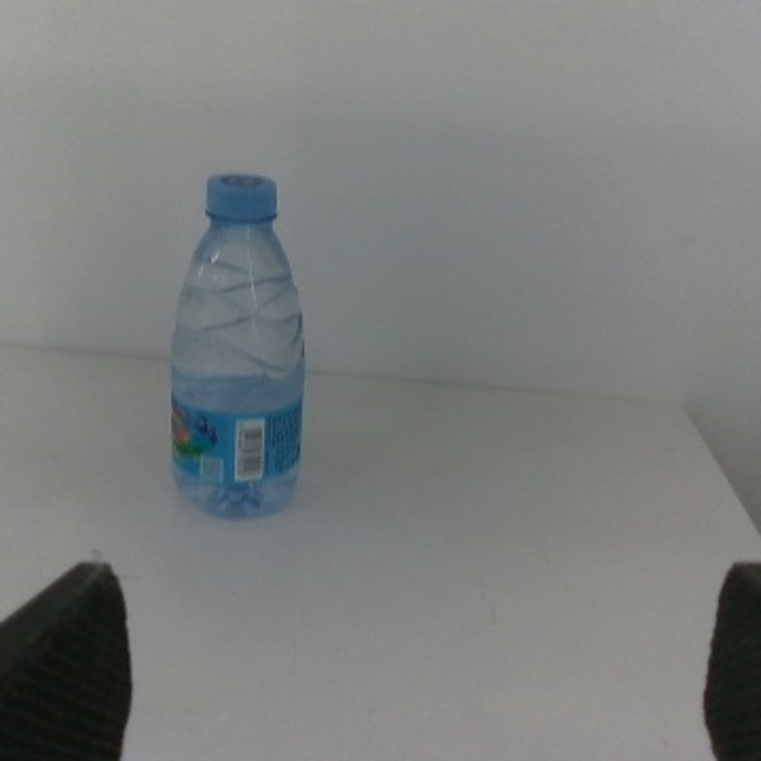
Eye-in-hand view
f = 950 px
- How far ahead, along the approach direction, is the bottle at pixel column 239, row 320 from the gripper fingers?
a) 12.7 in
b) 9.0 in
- a)
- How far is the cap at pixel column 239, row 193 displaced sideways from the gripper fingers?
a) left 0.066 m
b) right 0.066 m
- a)
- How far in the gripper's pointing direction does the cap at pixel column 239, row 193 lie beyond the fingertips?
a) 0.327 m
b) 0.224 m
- a)
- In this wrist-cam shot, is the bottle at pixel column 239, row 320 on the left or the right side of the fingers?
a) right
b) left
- b)
